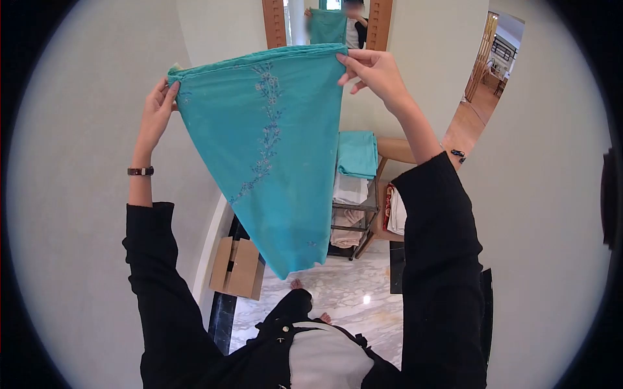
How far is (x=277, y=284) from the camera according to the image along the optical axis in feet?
4.669

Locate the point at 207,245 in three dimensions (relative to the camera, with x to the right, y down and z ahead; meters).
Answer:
(-0.743, 0.341, 1.260)

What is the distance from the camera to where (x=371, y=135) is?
1015 mm

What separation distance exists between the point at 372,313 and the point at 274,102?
1519mm

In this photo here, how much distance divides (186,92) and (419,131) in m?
0.367

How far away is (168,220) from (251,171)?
0.224 metres

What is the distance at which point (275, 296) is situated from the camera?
1.380 m

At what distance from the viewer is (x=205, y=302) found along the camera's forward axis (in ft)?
3.889

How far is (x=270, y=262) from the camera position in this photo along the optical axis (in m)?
1.011

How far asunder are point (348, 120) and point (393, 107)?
0.915 m

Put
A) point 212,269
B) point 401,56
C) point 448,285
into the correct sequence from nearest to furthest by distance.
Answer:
1. point 448,285
2. point 212,269
3. point 401,56

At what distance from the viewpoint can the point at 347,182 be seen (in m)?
1.071

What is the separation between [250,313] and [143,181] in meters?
1.422

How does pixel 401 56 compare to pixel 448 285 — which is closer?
pixel 448 285

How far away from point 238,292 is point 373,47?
1552 millimetres

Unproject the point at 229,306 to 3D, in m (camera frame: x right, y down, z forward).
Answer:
(-0.652, 0.860, 1.322)

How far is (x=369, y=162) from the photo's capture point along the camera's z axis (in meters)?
0.914

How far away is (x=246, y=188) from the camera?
0.498 metres

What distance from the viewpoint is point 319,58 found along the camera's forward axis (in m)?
0.255

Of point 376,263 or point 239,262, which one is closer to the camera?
point 239,262

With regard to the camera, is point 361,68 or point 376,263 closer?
point 361,68

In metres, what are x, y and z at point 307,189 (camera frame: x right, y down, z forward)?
(-0.010, -0.023, 0.543)

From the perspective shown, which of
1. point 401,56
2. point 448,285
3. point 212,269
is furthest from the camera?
point 401,56
